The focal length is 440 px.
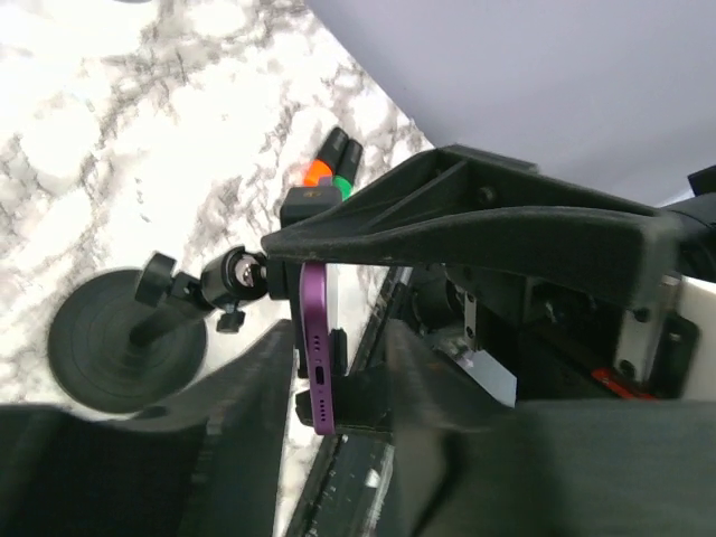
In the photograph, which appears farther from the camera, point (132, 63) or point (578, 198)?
point (132, 63)

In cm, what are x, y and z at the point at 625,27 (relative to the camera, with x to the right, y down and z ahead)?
(31.7, -29.6, 51.9)

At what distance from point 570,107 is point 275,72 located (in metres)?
0.411

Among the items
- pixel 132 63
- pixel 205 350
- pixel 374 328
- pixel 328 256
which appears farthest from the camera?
pixel 374 328

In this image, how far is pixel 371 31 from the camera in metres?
0.618

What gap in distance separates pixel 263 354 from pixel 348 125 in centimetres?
51.6

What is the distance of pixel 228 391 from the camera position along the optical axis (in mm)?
87

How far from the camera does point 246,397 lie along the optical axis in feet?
0.303

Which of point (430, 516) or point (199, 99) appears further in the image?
point (199, 99)

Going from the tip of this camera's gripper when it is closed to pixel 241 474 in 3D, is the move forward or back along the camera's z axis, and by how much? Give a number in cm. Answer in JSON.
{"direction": "back", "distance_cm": 6.0}

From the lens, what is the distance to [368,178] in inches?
22.76

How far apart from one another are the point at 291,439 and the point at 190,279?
0.744ft

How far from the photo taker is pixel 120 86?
0.393m

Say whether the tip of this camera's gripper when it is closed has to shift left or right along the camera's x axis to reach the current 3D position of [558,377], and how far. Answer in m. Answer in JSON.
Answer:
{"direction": "right", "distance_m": 0.075}

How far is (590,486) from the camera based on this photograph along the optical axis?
31 mm

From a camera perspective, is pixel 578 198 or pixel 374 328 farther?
pixel 374 328

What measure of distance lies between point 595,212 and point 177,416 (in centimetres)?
10.0

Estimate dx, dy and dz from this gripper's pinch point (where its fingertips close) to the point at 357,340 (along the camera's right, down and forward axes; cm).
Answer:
(0.2, 5.6, 34.4)

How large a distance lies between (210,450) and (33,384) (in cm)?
30.6

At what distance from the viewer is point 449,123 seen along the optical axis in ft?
2.288

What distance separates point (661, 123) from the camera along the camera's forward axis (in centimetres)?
59.5

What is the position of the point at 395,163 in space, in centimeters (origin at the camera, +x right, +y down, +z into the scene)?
(4.8, -15.6, 62.1)

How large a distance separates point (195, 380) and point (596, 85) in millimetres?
610

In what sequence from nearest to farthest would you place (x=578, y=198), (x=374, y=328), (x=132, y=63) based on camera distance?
1. (x=578, y=198)
2. (x=132, y=63)
3. (x=374, y=328)

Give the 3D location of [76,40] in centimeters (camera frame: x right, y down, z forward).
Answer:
(-24.9, -20.4, 37.9)

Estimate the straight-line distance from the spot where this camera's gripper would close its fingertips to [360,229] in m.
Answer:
0.034

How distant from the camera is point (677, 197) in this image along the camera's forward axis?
0.676 metres
